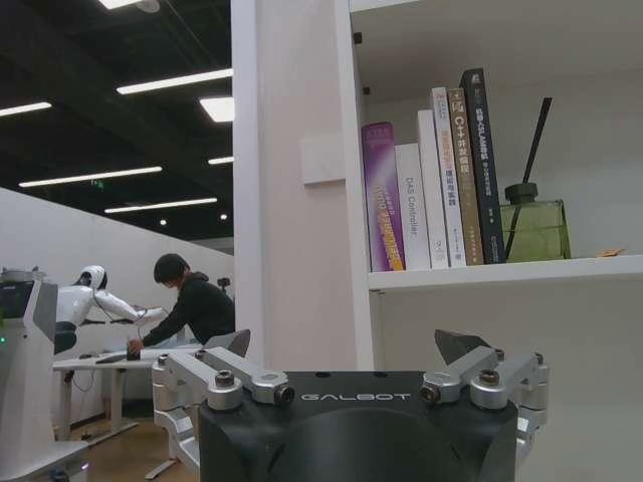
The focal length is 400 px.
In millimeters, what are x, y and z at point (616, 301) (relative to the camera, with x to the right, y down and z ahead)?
(453, 87, 597)

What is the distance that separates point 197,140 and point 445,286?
613.5 centimetres

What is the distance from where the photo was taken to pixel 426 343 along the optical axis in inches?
25.24

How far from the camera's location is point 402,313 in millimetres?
655

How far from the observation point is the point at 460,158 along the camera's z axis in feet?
1.611

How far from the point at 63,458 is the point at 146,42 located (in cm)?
393.6

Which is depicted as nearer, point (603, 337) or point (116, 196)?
point (603, 337)

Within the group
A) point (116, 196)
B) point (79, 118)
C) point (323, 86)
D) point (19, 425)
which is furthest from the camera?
point (116, 196)

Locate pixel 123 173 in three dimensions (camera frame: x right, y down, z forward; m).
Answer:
(-3.057, -1.112, 6.077)

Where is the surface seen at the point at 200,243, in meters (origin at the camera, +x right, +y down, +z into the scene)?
(-2.018, -0.027, 6.608)

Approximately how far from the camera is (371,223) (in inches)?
20.02

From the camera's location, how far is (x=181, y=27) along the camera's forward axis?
13.035 feet

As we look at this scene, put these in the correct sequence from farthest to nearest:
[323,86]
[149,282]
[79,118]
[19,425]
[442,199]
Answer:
1. [79,118]
2. [149,282]
3. [19,425]
4. [323,86]
5. [442,199]

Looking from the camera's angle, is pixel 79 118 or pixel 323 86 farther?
pixel 79 118

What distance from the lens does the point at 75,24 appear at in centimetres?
383.4

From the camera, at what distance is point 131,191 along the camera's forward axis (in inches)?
269.89

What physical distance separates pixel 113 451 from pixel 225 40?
3910 mm

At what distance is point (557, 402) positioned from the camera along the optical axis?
594 millimetres

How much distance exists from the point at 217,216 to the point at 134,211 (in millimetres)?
1553

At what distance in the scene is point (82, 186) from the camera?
6.650 metres

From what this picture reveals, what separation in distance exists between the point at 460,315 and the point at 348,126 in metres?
0.363

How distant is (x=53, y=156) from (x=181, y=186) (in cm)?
190.2

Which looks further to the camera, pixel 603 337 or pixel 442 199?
pixel 603 337
